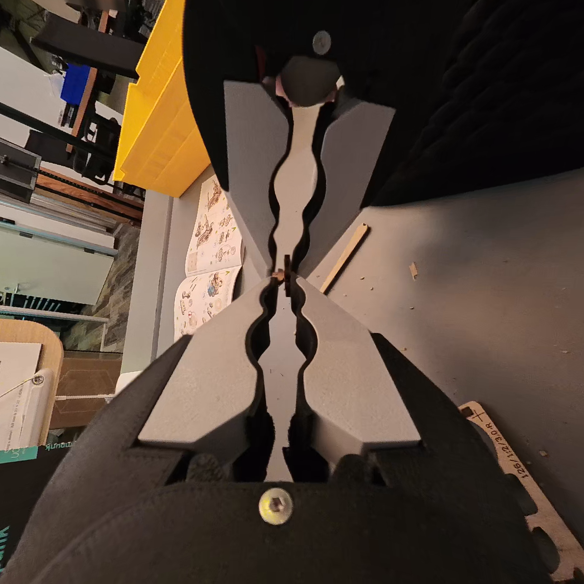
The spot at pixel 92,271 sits 3.90 m from the camera.
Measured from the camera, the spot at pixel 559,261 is 0.14 m away.
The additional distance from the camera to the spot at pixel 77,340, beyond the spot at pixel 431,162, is 4.49 m.
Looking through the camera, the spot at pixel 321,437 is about 0.07 m away.
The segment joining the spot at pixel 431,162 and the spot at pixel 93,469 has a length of 0.20 m.
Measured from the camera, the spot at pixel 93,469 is 0.06 m away.
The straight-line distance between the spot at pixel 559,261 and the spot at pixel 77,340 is 5.92 m.
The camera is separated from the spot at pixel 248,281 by 0.32 m.
